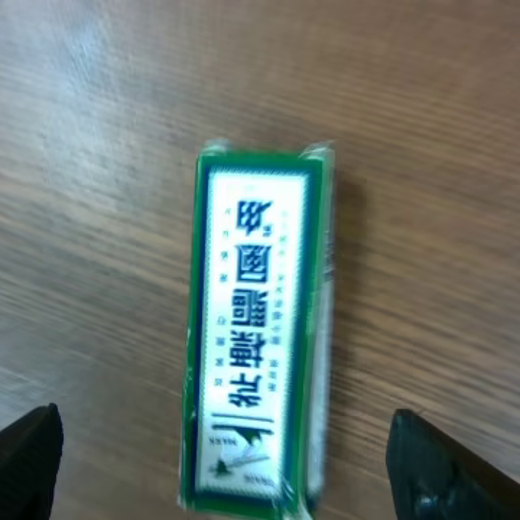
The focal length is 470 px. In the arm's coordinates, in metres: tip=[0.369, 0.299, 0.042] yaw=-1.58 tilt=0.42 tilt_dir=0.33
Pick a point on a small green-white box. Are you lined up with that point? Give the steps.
Small green-white box: pixel (262, 272)
Going straight down, the gripper lands at: (236, 395)
Offset right in the image: about 0.007 m
Offset up in the image: about 0.031 m
Image right, in the arm's axes = (cos(yaw), sin(yaw)) = (cos(-1.58), sin(-1.58)) = (-0.009, -1.000)
Image up, in the arm's axes = (-sin(yaw), cos(yaw)) = (1.000, -0.009)
Move = offset right * image right + offset up * image up = 0.007 * (-0.009, -1.000) + 0.031 * (1.000, -0.009) = (0.031, -0.007) m
Goal = tip + move = (0.369, 0.299) + (0.031, -0.007) = (0.400, 0.292) m
Length of the move = sqrt(0.031^2 + (-0.007)^2) = 0.032 m
Lined up (within 0.02 m)? 0.032 >= 0.02, so no
